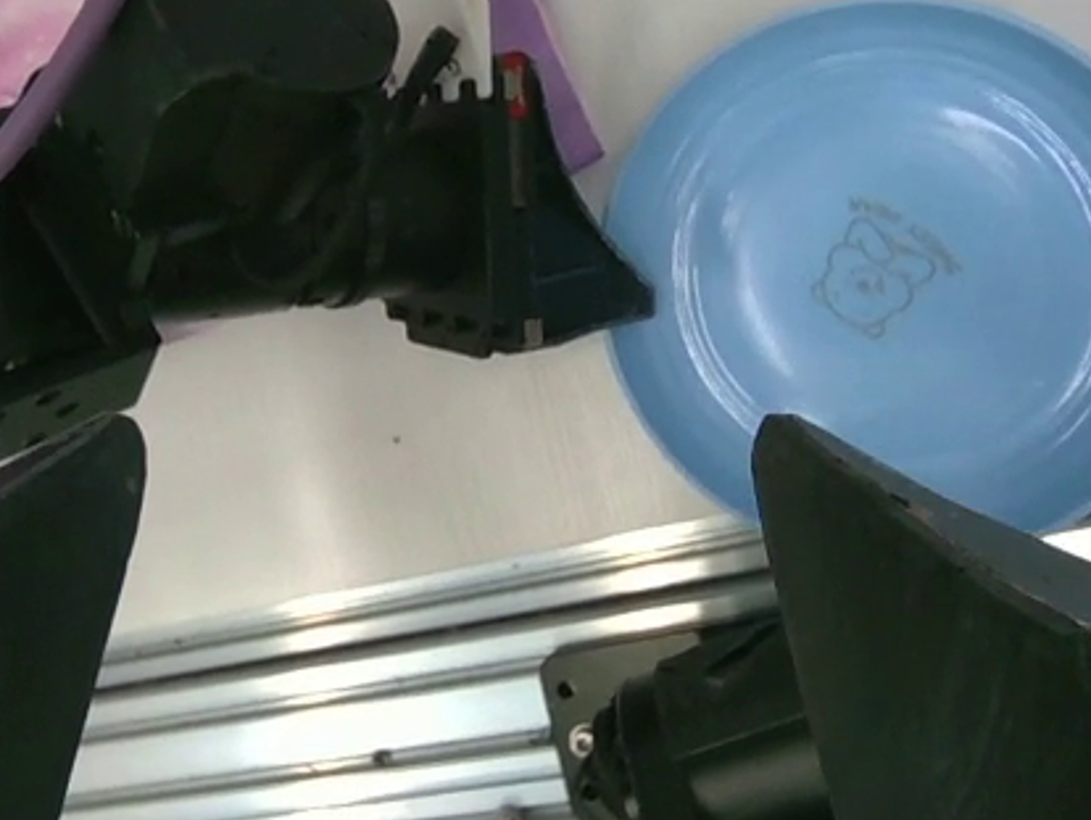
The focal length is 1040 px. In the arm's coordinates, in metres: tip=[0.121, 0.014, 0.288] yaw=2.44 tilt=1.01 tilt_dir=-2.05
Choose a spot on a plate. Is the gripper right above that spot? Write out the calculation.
Plate: pixel (910, 225)
Spot straight below the gripper: (677, 401)
Error right in the image ~ 0.087 m
Error up in the image ~ 0.066 m
Image right, in the arm's axes = (cos(yaw), sin(yaw)) = (cos(2.44), sin(2.44)) = (-0.764, 0.645)
Image up, in the arm's axes = (-sin(yaw), cos(yaw)) = (-0.645, -0.764)
Move = error right * image right + error up * image up = 0.087 * (-0.764, 0.645) + 0.066 * (-0.645, -0.764) = (-0.109, 0.006) m
Goal = tip + move = (0.121, 0.014) + (-0.109, 0.006) = (0.012, 0.020) m
Length of the move = sqrt((-0.109)**2 + 0.006**2) = 0.109 m
Lined up (within 0.02 m)? 0.109 >= 0.02, so no
